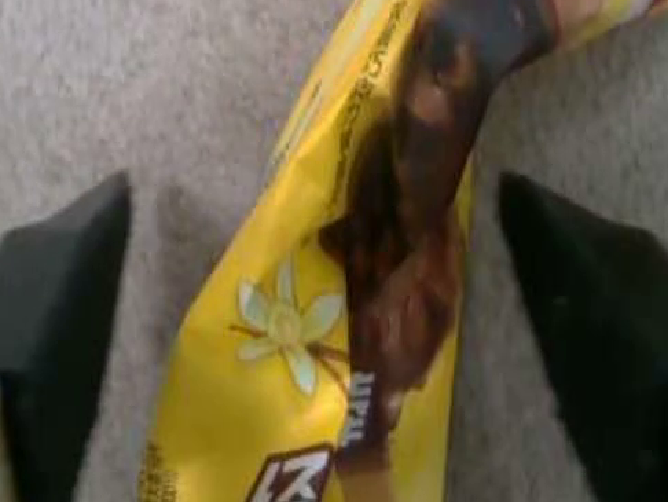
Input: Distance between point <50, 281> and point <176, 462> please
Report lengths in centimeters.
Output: 2.7
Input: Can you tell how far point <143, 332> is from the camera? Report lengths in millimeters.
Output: 134
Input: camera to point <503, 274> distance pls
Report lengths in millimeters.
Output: 139
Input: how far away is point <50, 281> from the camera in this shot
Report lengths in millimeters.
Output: 88
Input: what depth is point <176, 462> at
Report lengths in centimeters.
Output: 9.7
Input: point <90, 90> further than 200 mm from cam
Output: No.
